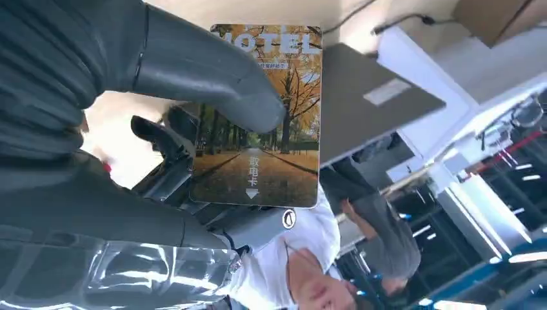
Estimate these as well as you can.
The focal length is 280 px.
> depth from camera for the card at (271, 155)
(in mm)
The camera is 121 millimeters from the card at (271, 155).
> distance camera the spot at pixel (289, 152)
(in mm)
The spot at pixel (289, 152) sits about 121 millimeters away.
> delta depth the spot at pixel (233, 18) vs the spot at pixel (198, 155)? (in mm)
287 millimeters.
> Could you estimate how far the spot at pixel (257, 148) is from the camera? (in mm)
Around 121 millimeters.
